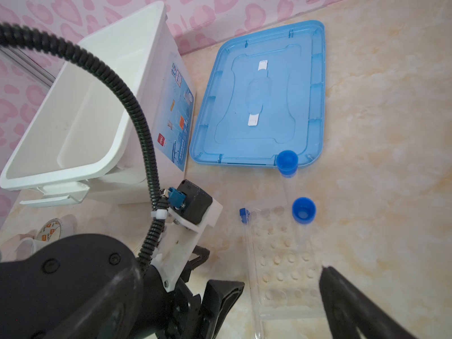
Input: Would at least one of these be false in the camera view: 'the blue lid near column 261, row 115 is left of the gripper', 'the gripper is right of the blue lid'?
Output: Yes.
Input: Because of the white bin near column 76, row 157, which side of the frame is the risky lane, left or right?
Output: Left.
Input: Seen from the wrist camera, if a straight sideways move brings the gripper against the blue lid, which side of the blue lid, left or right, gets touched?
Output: Left.
